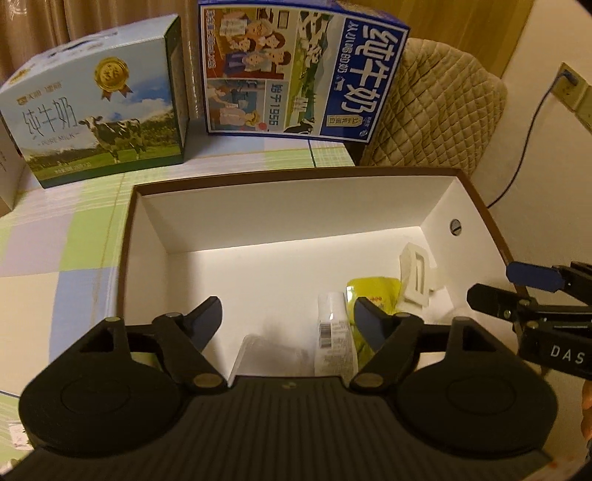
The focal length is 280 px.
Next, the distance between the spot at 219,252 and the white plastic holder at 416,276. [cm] 23.0 centimeters
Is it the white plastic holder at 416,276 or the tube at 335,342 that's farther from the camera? The white plastic holder
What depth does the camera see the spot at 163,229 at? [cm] 26.1 centimeters
